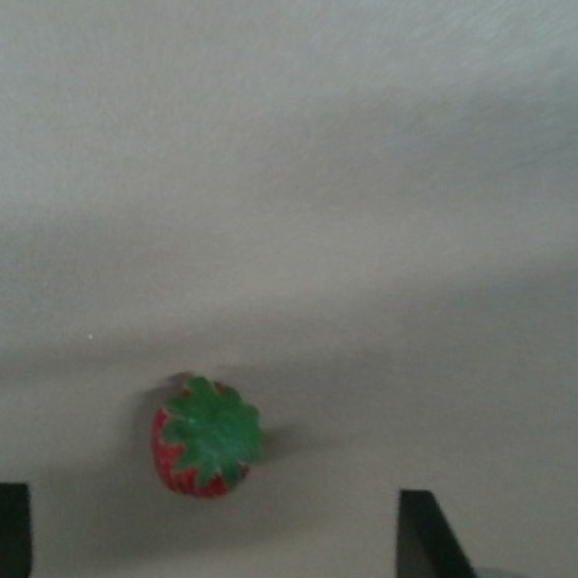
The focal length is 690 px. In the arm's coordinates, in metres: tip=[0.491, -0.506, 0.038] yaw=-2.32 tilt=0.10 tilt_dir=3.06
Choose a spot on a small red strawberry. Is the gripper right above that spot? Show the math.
Small red strawberry: pixel (206, 433)
Going straight down, the gripper lands at: (213, 490)
Gap right in the picture ≈ -0.001 m
Gap up in the picture ≈ 0.016 m
Picture right, in the arm's axes = (cos(yaw), sin(yaw)) = (cos(-2.32), sin(-2.32)) = (-0.681, -0.732)
Picture up, in the arm's axes = (-sin(yaw), cos(yaw)) = (0.732, -0.681)
Move = gap right × picture right + gap up × picture up = -0.001 × (-0.681, -0.732) + 0.016 × (0.732, -0.681) = (0.012, -0.010) m
Target = tip + move = (0.491, -0.506) + (0.012, -0.010) = (0.503, -0.516) m
Distance to move = √(0.012² + (-0.010)²) = 0.016 m
Lined up (within 0.02 m)? 0.016 < 0.02, so yes
